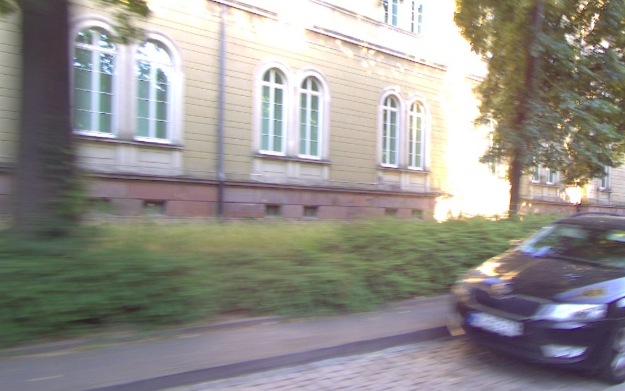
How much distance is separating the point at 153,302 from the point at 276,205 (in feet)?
52.3

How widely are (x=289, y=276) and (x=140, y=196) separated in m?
12.8

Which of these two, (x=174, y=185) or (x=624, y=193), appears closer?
(x=174, y=185)

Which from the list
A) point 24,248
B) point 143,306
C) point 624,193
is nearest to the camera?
point 24,248

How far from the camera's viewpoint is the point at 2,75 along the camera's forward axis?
623 inches

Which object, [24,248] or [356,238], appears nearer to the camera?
[24,248]

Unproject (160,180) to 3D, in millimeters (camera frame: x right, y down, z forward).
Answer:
(-4913, -447, 18340)

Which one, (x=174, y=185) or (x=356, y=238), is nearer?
(x=356, y=238)

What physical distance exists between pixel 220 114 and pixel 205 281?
47.8 feet

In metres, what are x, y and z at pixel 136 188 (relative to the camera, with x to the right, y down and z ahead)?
(-5.53, -0.18, 17.95)

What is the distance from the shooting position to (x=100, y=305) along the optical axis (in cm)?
485

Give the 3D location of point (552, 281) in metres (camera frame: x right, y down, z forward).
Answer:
(2.25, 0.77, 4.89)

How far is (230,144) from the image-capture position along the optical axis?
19985 mm

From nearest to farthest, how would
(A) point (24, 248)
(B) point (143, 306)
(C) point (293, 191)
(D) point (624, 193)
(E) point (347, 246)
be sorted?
(A) point (24, 248)
(B) point (143, 306)
(E) point (347, 246)
(C) point (293, 191)
(D) point (624, 193)

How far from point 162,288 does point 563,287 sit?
371 cm

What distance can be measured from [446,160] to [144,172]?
15.0 meters

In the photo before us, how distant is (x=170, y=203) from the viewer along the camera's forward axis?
60.9 ft

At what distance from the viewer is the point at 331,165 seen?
22.7 meters

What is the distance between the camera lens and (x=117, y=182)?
17601 mm

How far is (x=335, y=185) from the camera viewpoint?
2250 centimetres

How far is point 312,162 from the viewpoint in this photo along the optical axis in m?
22.1

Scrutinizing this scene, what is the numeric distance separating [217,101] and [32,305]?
1565 cm

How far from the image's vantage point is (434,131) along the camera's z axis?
86.8 feet
